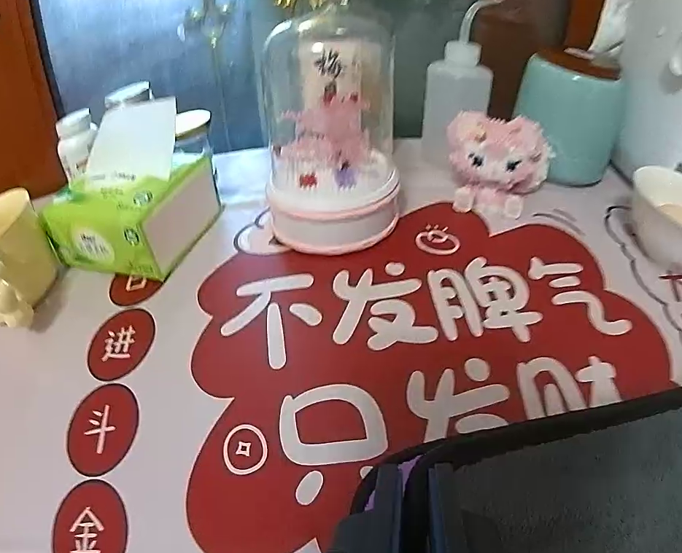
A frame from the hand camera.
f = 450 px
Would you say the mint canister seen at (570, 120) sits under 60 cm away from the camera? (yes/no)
yes
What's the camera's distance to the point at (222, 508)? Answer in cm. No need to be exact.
20 cm from the camera.
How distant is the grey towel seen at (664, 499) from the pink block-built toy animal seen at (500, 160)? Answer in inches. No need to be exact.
About 11 in apart.
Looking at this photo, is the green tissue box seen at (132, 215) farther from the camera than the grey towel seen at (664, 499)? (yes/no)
yes
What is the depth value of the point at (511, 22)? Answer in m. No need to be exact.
0.43 m from the camera.
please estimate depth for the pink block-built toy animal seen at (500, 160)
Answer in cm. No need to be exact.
35 cm, roughly.
